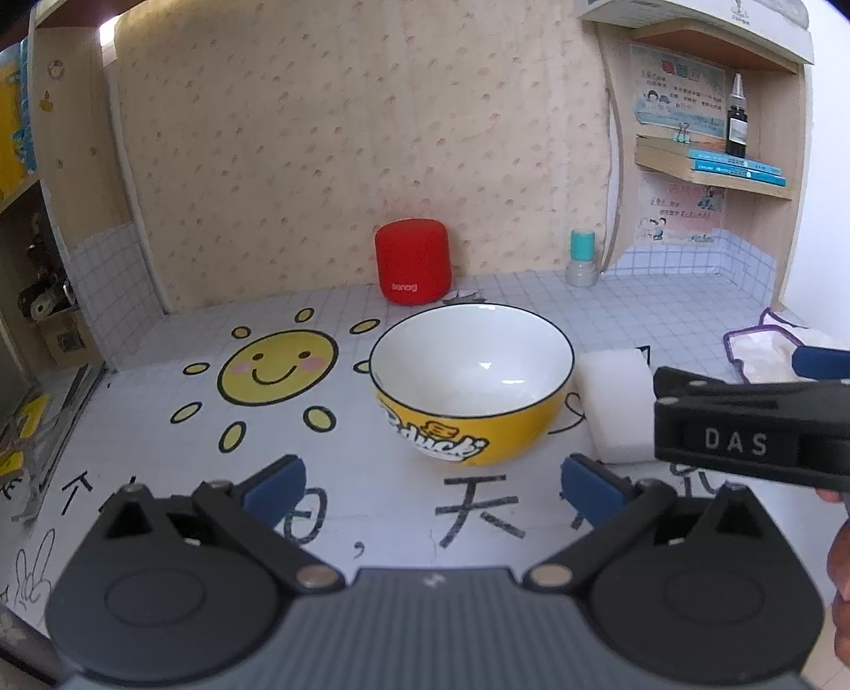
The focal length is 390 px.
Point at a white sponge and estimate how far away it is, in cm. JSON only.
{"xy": [612, 379], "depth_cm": 25.2}
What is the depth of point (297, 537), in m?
0.20
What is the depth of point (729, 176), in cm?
25.3
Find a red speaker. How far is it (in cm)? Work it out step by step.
Location: (411, 250)
Edges: (377, 265), (449, 258)
Size in pixels = √((449 - 377)² + (265 - 258)²) = 72 px
Physical size ≈ 7.5 cm
Depth = focal length · physical size / size in pixels = 390 · 7.5 / 72 = 40.6 cm
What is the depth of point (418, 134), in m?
0.36
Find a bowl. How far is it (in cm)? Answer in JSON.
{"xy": [470, 381], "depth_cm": 26.5}
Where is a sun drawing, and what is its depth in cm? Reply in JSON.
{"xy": [279, 365], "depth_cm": 33.9}
